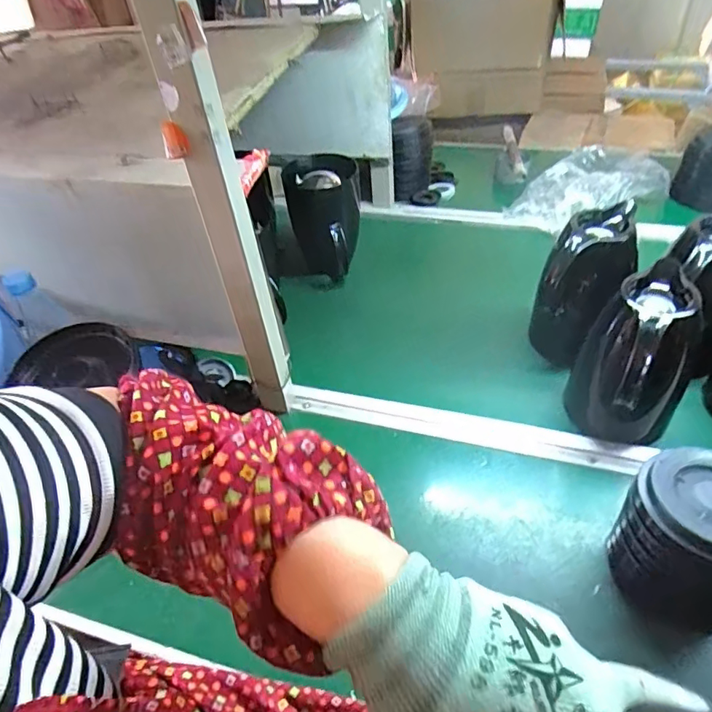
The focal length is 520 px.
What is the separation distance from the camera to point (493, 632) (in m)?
0.21

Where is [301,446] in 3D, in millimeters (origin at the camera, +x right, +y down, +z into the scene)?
(-28, 46, 267)

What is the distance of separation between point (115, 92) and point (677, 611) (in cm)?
94.4

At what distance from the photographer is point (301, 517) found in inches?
9.71

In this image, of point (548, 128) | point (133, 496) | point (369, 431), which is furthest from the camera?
point (548, 128)

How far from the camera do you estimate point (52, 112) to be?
75.4 centimetres

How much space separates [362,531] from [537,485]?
0.44 m

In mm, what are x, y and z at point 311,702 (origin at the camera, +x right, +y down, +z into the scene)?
(-36, 286, 433)

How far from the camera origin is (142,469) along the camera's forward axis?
279 millimetres

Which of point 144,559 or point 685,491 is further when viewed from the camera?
point 685,491

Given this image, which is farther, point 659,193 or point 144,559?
point 659,193

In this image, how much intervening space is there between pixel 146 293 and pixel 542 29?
1.51 meters

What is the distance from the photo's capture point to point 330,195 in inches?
34.20

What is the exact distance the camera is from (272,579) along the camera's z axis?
0.24 metres

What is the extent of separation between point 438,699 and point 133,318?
69.4 cm

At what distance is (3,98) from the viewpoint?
0.81 m

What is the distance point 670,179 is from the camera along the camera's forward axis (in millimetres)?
1058

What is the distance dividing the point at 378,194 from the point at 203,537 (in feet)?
3.22

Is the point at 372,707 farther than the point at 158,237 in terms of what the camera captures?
No

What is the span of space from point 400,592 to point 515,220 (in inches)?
37.34

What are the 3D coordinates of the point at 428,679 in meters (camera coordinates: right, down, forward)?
(0.027, 0.121, 0.195)

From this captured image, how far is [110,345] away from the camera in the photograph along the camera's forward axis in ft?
2.00

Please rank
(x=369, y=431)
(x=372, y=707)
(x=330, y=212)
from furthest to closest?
(x=330, y=212) > (x=369, y=431) > (x=372, y=707)
